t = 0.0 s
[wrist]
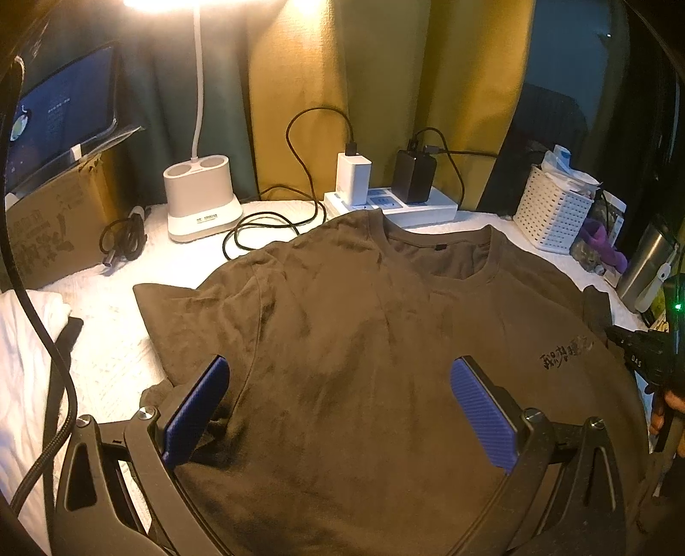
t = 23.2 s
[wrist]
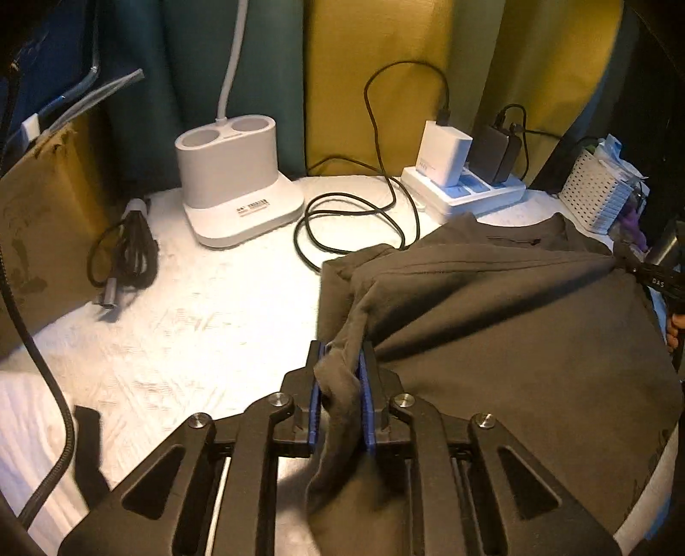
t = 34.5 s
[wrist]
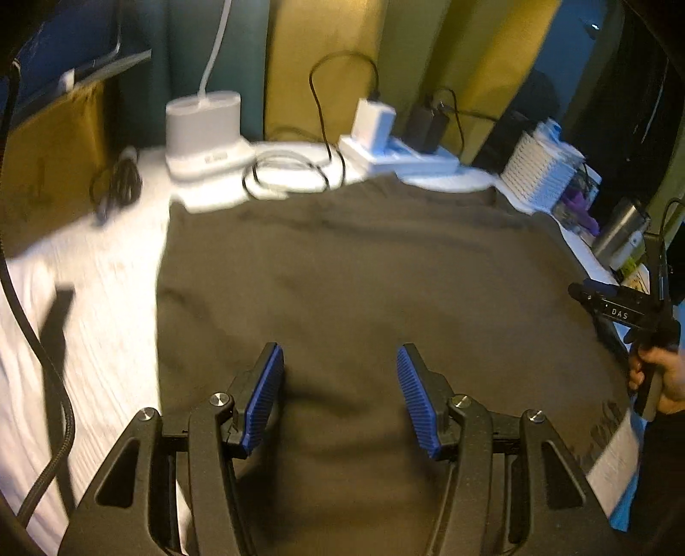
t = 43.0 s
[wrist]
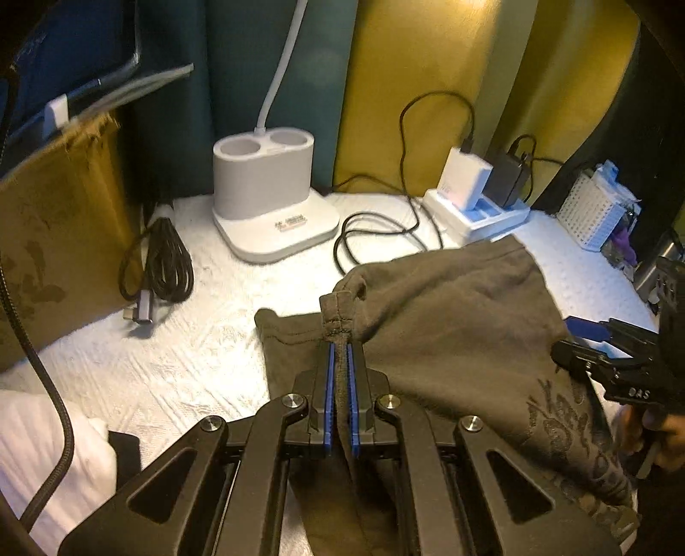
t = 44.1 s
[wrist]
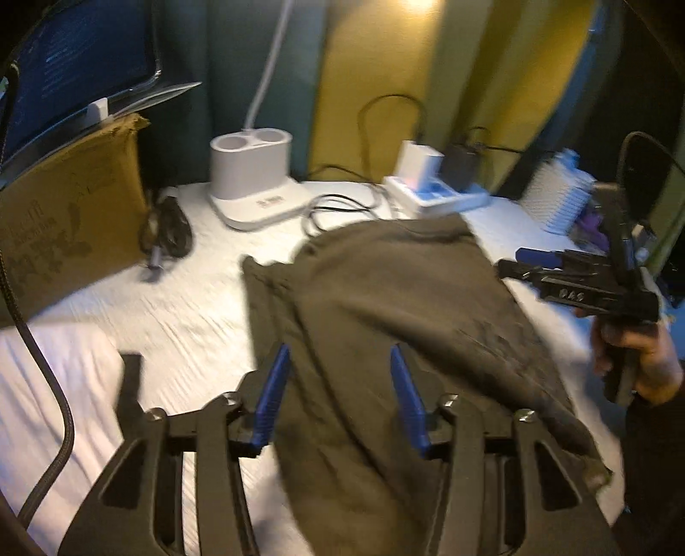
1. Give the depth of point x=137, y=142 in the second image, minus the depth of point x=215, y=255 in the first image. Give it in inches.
-3.8 inches
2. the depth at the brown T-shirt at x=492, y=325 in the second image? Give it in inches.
5.9 inches
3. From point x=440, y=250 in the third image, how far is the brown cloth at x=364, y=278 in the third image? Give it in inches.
3.5 inches
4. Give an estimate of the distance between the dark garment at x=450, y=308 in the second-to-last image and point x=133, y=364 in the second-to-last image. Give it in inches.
8.0 inches
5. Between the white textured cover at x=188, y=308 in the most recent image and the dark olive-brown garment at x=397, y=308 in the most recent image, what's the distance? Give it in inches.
6.2 inches
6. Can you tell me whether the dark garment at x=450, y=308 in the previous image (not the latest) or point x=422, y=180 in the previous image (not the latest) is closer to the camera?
The dark garment at x=450, y=308 in the previous image (not the latest)
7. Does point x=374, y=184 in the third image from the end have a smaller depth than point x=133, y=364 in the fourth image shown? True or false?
False
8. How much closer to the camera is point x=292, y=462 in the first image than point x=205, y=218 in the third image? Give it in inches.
2.4 inches
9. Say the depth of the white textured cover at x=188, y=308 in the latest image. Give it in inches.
6.9 inches
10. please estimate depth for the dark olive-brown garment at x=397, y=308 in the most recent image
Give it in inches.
7.1 inches
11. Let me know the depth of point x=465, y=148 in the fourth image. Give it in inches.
8.9 inches
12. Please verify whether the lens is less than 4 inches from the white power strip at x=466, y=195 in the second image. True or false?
False
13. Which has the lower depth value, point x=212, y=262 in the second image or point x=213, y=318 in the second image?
Point x=213, y=318 in the second image
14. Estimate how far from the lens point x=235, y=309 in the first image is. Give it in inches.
7.5 inches
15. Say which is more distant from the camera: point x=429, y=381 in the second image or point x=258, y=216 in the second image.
Point x=258, y=216 in the second image
